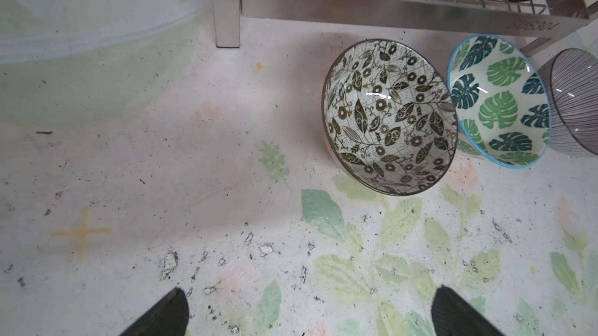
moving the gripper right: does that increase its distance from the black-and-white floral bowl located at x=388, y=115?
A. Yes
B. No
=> B.
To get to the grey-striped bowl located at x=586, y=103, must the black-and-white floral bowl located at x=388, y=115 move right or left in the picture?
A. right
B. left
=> A.
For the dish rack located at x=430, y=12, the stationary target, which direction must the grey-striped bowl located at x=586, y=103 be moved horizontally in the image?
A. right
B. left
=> B.
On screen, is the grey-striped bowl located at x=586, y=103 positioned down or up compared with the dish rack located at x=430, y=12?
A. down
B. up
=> A.
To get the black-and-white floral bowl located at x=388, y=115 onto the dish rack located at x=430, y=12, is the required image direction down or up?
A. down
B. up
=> B.
